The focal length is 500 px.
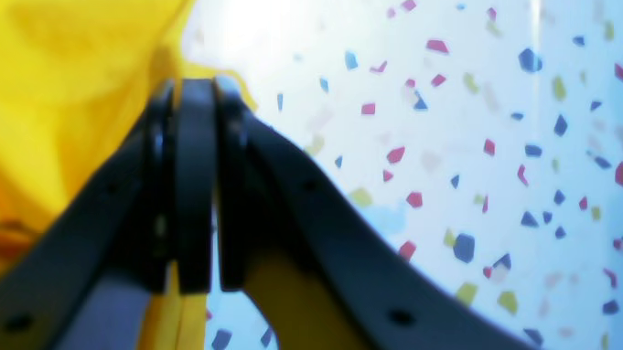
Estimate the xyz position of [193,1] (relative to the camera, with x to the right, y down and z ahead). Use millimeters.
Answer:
(-53, -79, 217)

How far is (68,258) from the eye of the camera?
6.4 centimetres

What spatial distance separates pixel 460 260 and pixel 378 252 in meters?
0.21

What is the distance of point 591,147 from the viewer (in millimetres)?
328

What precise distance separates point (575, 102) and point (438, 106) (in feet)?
0.32

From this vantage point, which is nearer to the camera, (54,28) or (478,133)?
(54,28)

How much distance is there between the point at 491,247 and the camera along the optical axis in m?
0.29

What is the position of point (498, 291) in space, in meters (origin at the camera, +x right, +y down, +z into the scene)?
(0.090, 0.058, 0.285)

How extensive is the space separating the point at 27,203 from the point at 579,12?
1.074 ft

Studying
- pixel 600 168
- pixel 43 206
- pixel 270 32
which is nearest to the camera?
pixel 43 206

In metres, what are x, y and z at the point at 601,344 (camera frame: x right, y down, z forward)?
(0.150, 0.089, 0.316)

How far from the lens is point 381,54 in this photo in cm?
26.5

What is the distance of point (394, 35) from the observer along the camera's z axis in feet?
0.88

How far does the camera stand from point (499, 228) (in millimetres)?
290

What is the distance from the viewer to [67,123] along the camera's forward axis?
0.18 meters

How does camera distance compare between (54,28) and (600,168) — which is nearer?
(54,28)

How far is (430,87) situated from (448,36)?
0.108 feet

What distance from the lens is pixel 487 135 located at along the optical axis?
292 mm

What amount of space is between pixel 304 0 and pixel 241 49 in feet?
0.14

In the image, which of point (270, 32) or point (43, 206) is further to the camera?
point (270, 32)

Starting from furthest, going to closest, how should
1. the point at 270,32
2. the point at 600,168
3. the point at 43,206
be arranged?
the point at 600,168 > the point at 270,32 > the point at 43,206

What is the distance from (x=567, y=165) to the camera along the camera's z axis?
1.040 feet

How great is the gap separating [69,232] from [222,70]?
0.16 m
